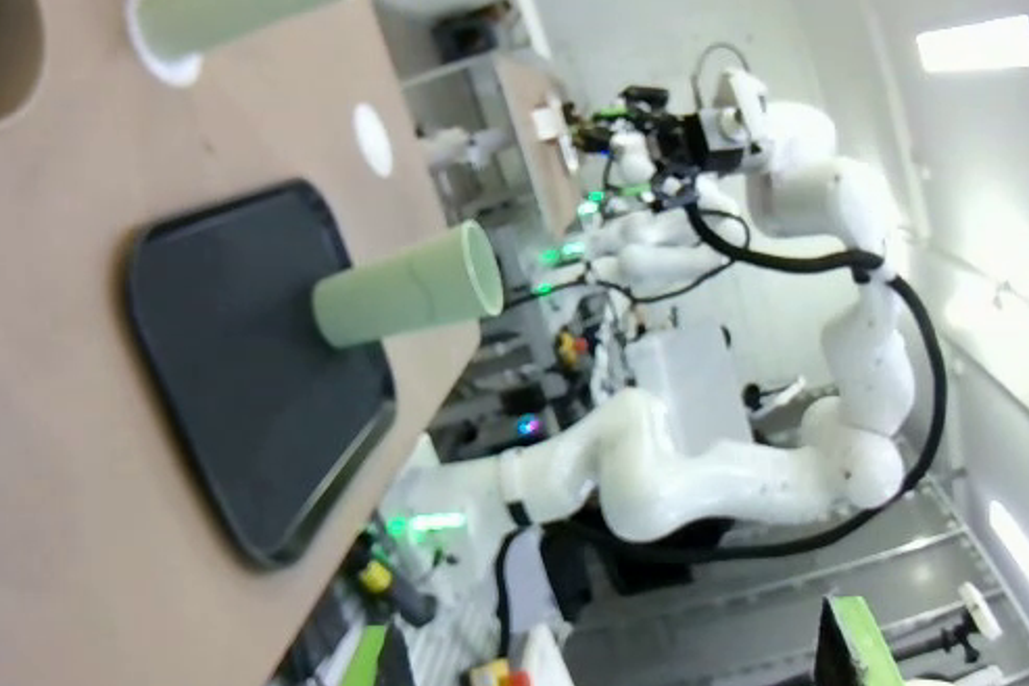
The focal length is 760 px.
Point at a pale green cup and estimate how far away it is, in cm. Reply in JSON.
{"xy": [441, 282], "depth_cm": 64.4}
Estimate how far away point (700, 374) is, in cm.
262.2
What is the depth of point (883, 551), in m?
3.98
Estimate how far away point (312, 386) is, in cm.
64.7
